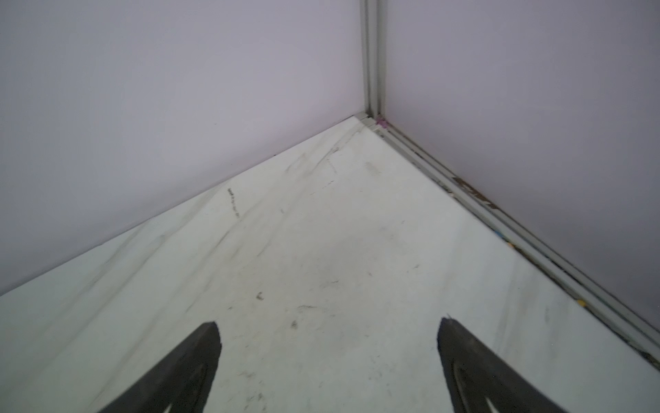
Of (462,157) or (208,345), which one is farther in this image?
(462,157)

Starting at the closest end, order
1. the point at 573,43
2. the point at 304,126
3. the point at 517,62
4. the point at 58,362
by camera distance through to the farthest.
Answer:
the point at 573,43 → the point at 517,62 → the point at 58,362 → the point at 304,126

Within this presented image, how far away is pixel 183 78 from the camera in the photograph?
321mm

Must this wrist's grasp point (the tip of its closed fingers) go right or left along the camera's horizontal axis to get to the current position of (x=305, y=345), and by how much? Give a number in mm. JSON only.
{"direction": "left", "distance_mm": 21}

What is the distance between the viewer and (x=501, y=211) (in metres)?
0.32

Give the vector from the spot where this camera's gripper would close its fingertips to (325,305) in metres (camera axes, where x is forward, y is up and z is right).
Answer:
(0.172, -0.063, 0.001)

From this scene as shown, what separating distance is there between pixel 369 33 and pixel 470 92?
0.19 m

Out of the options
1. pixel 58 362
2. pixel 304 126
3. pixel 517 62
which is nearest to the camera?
pixel 517 62

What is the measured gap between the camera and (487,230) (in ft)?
0.95

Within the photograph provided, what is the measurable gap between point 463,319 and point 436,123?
10.44 inches

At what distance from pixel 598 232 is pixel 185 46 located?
522mm

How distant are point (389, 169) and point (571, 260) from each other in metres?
0.24

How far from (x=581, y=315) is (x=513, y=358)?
3.26 inches

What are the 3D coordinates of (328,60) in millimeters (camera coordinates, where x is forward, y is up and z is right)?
(403, 228, 4)

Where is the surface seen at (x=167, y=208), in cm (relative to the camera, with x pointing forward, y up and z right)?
(42.3, -1.5, -28.9)

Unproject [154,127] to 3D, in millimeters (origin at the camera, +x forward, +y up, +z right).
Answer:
(339, 100, -251)

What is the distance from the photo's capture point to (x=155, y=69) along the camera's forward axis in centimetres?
30.1

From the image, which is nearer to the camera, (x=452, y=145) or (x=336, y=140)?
(x=452, y=145)

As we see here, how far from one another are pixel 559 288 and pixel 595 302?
0.098 feet

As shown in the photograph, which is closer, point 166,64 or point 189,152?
point 166,64

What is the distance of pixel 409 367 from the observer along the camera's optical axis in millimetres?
221

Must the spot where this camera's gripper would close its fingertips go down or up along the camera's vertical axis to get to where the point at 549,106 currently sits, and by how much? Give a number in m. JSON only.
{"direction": "up", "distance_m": 0.139}

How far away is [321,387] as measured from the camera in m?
0.22

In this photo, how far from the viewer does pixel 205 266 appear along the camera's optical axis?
1.059 ft

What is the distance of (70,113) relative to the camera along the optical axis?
0.29 metres

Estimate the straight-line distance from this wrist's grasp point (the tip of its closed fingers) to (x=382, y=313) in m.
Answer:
0.18

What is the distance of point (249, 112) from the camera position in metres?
0.39
